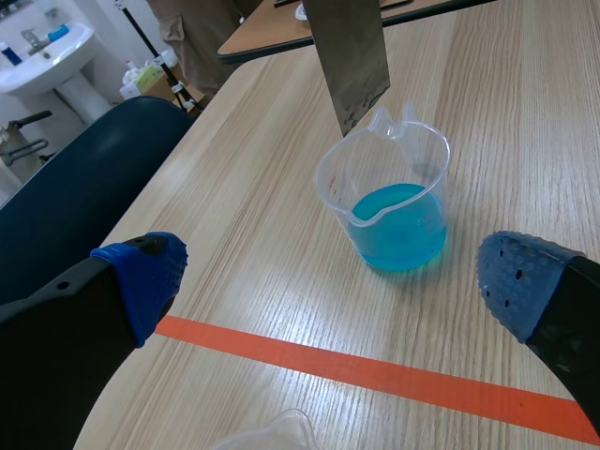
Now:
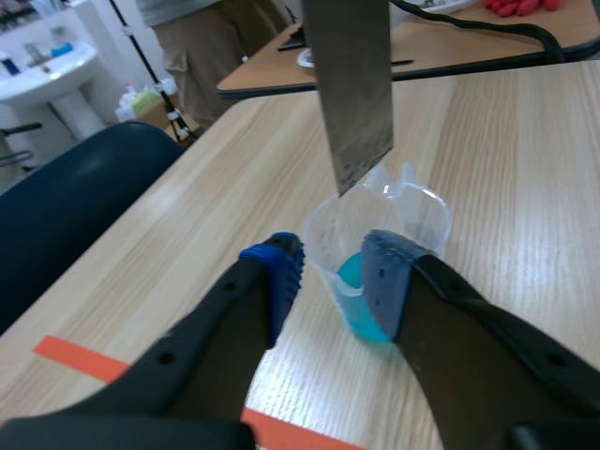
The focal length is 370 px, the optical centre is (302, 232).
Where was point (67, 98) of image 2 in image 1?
[71, 83]
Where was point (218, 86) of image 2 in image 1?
[219, 51]
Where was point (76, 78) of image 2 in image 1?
[77, 60]
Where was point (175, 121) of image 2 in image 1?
[180, 93]
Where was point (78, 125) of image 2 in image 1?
[86, 108]
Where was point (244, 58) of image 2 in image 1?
[240, 20]
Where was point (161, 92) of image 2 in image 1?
[162, 65]
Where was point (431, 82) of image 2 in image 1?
[433, 20]
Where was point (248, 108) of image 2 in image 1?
[251, 70]
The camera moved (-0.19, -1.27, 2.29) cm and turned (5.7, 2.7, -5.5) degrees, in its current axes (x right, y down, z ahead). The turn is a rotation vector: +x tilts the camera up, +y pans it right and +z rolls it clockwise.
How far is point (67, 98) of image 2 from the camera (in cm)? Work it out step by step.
In image 1: (71, 83)
Lens distortion: small
Corrected for the turn = (71, 83) rotated by (-5.7, -2.7, 5.5) degrees = (69, 99)
Parallax in x = 69 - 67 = 2 px, too small to triangulate
Estimated depth: about 202.4 cm
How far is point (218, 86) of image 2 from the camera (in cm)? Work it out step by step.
In image 1: (219, 51)
Lens distortion: small
Corrected for the turn = (219, 51) rotated by (-5.7, -2.7, 5.5) degrees = (220, 85)
Parallax in x = 220 - 218 = 2 px, too small to triangulate
Estimated depth: about 80.3 cm
